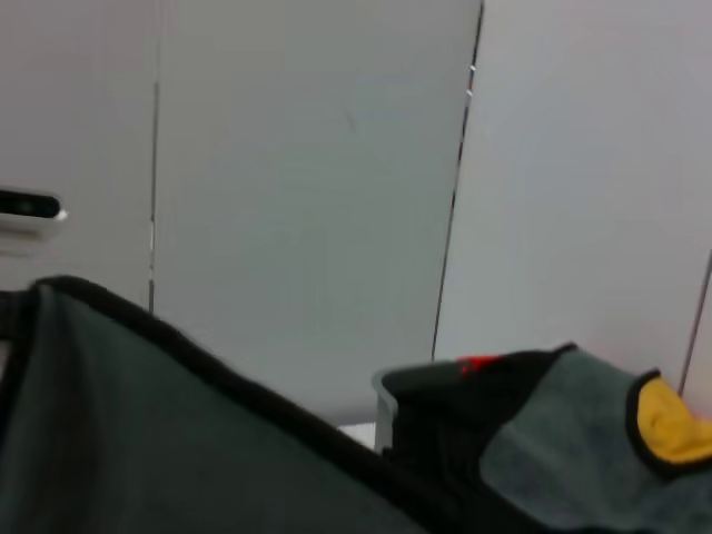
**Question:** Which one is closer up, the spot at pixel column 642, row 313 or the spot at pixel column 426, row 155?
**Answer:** The spot at pixel column 642, row 313 is in front.

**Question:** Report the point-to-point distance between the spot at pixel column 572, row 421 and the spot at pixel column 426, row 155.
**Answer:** 52.2 cm

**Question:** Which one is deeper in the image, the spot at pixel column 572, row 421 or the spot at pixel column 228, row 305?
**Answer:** The spot at pixel column 228, row 305 sits farther back.

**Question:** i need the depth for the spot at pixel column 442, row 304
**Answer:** Its depth is about 106.1 cm.

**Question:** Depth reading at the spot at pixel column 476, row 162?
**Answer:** 97.7 cm.

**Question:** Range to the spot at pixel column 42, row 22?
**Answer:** I'd estimate 73.9 cm.

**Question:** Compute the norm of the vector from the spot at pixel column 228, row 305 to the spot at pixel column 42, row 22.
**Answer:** Close to 40.3 cm.

